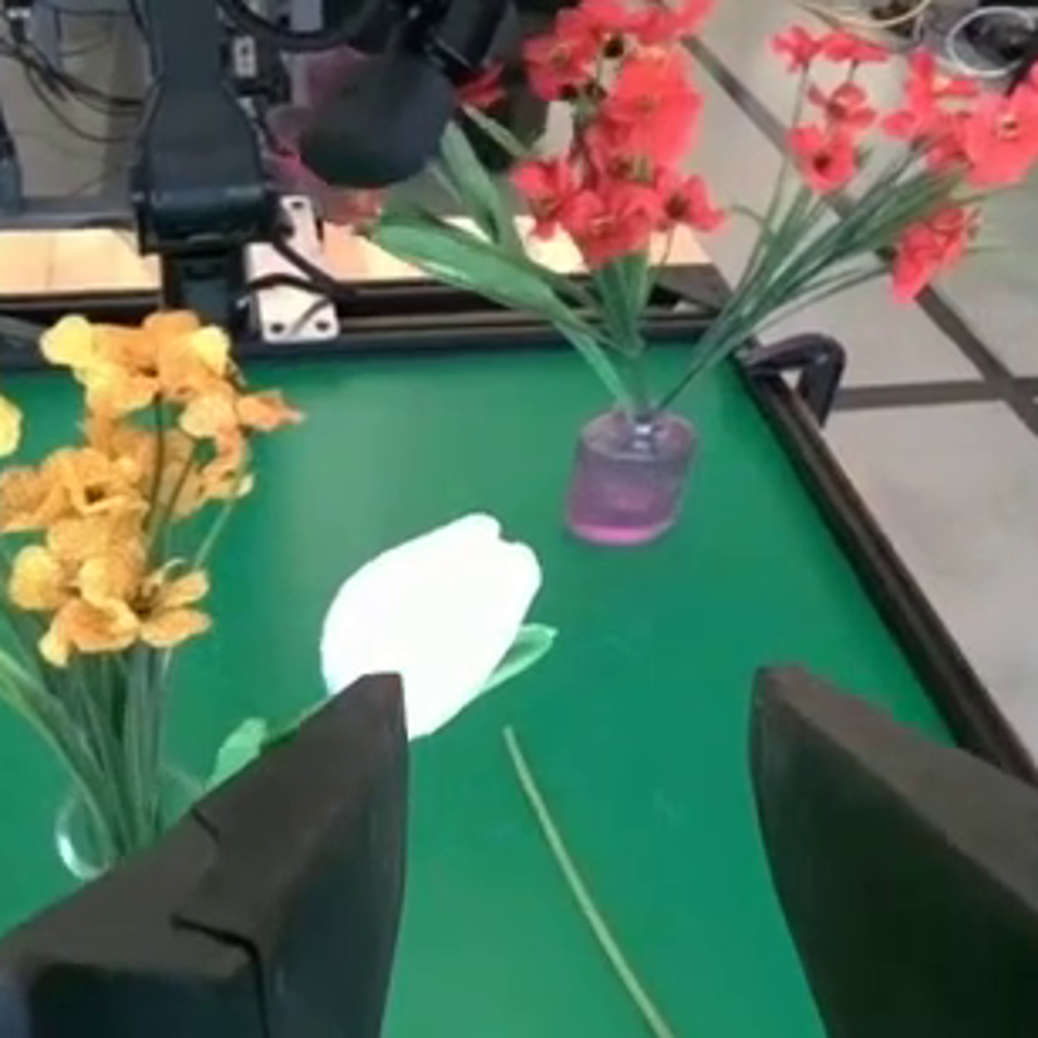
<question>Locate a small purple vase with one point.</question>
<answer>(x=631, y=483)</answer>
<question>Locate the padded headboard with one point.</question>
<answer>not found</answer>
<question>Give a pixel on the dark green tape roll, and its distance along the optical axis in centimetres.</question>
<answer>dark green tape roll not visible</answer>
